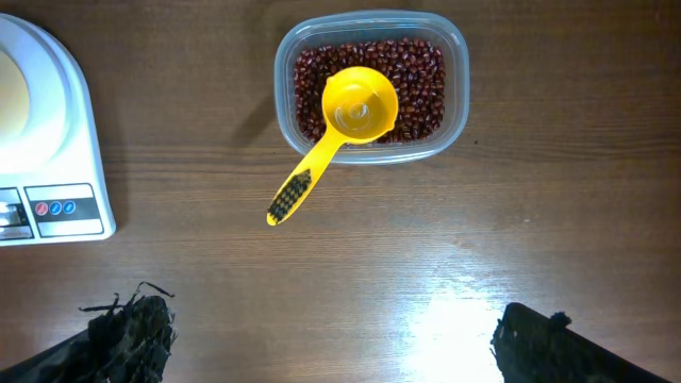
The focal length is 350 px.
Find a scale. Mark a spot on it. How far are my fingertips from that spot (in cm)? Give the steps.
Where the fingertips would meet: at (336, 317), depth ≈ 9.5 cm
Scale: at (55, 209), depth ≈ 35.0 cm
Ahead = object depth - fingertip depth = 35.0 - 9.5 = 25.5 cm
Right of the fingertips ≈ -28.8 cm
Down from the fingertips ≈ -1.6 cm
Straight-line distance = √(ahead² + right² + down²) = √(25.5² + (-28.8)² + (-1.6)²) = 38.5 cm
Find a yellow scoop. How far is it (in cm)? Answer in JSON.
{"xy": [360, 95], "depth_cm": 29.3}
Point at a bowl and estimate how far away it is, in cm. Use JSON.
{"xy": [367, 26], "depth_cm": 28.0}
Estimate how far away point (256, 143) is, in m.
0.361
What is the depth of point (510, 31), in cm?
34.7
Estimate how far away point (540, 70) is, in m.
0.354
